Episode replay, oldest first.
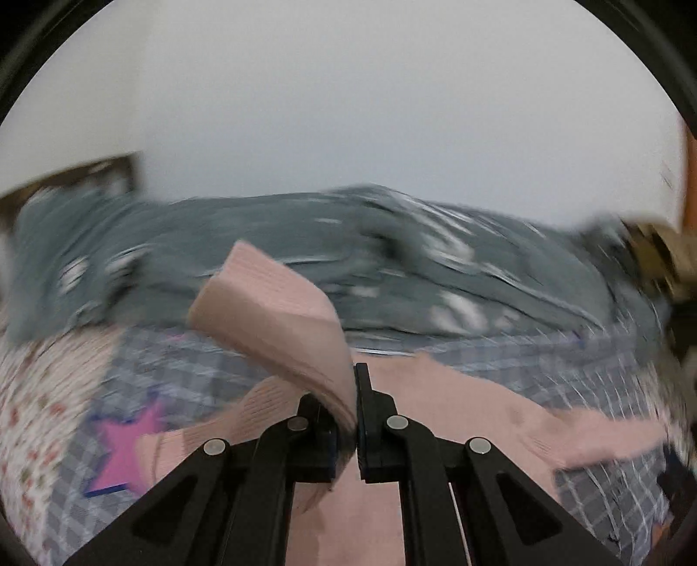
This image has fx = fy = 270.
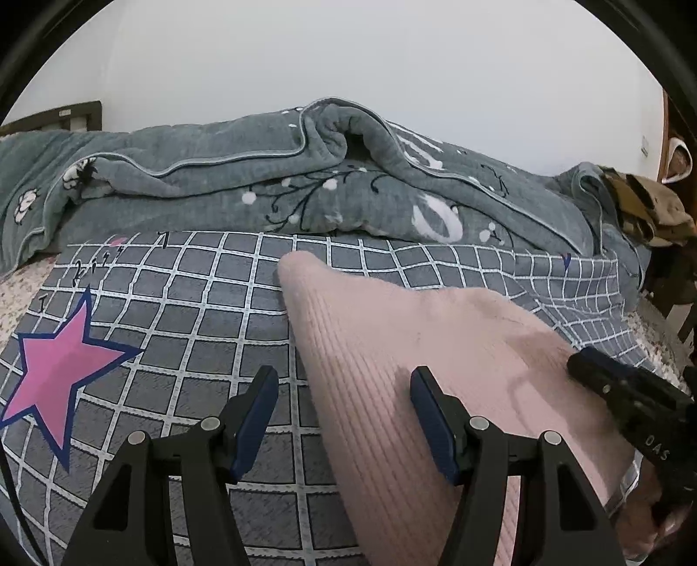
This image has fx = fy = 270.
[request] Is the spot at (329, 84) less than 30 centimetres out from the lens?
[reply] no
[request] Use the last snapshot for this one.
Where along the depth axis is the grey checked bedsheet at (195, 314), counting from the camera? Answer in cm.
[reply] 21.4 centimetres
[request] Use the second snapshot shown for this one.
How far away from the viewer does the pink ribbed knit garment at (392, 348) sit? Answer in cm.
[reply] 14.7 centimetres
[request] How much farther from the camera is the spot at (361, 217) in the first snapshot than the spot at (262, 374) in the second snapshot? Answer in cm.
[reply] 27.6 centimetres
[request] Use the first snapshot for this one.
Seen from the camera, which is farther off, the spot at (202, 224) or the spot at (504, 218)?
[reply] the spot at (504, 218)
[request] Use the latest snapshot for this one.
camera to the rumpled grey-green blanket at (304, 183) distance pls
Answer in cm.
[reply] 33.2 centimetres
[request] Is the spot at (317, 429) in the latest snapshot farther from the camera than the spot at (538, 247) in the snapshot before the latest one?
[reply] no
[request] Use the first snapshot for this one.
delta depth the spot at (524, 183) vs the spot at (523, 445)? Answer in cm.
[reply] 38.5 centimetres
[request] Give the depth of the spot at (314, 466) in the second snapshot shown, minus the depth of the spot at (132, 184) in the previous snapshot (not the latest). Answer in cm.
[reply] -57.3 centimetres
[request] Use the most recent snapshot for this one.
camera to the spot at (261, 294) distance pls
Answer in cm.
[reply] 24.9 centimetres
